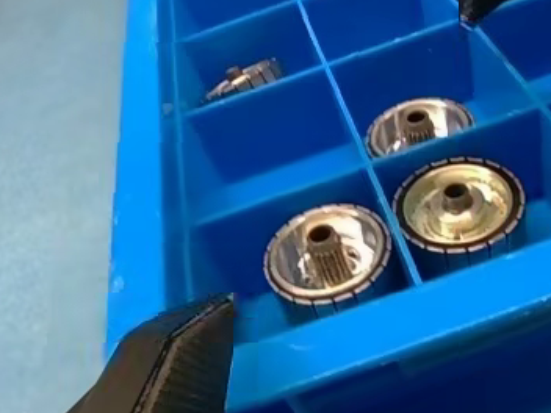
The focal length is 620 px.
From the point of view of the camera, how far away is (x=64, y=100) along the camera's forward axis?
1.066 ft

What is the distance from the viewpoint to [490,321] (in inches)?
3.99

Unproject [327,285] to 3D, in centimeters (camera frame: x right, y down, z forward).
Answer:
(1.4, 2.0, 15.7)

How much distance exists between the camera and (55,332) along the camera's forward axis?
213 millimetres

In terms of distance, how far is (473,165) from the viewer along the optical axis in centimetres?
16.4

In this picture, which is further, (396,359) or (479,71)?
(479,71)

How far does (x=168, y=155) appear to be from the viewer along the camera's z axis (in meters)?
0.174

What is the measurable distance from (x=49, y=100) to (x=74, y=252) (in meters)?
0.123

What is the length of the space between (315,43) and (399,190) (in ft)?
0.250

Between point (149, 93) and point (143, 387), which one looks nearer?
point (143, 387)

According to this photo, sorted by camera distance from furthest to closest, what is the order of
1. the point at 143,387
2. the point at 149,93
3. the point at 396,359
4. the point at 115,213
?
the point at 149,93 > the point at 115,213 > the point at 396,359 > the point at 143,387

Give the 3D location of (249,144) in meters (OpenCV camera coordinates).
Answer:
(-0.008, -0.021, 0.219)

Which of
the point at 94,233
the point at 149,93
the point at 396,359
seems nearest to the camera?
the point at 396,359

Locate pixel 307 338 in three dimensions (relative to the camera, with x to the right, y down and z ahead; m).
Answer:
(0.006, 0.024, 0.110)

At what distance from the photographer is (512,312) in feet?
0.332

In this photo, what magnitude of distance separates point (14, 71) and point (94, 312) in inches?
8.17

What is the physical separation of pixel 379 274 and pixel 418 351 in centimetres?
5.2

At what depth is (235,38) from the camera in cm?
24.7

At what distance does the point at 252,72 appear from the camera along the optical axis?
0.226 metres

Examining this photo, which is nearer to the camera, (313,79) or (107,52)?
(313,79)

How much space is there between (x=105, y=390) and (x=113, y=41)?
1.021 ft

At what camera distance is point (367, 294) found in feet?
0.505

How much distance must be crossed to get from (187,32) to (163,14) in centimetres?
3.0
